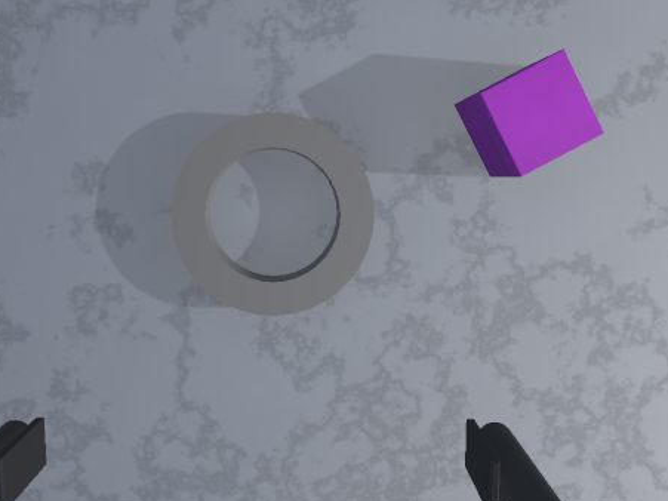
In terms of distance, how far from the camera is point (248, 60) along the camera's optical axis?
35.4 cm

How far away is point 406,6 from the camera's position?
0.358 meters

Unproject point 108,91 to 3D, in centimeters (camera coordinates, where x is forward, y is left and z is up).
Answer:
(35.0, 13.3, 9.4)

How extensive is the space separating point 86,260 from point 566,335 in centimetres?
29.7

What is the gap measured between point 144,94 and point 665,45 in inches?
12.29

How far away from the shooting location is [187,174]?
0.335m

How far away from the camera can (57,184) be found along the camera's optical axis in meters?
0.353

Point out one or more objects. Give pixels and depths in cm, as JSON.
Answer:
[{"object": "block", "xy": [529, 117], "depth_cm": 32.2}]

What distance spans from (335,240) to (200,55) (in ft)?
0.442

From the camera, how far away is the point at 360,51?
0.359m

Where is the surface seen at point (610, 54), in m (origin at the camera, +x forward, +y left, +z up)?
(0.371, -0.165, 0.118)

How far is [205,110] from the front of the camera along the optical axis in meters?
0.355

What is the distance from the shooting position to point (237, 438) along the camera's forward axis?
0.380 metres

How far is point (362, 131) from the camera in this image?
0.364 meters
